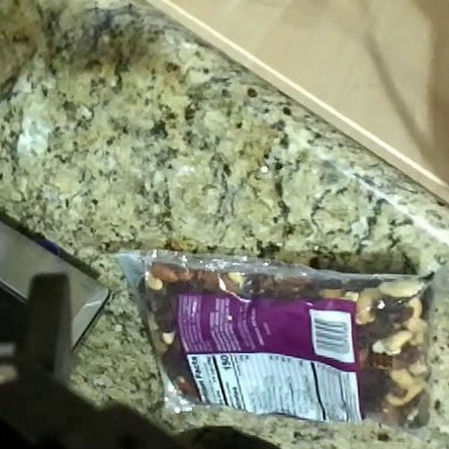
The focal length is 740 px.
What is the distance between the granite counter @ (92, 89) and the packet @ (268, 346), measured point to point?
0.206 metres
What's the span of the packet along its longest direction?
0.187 metres
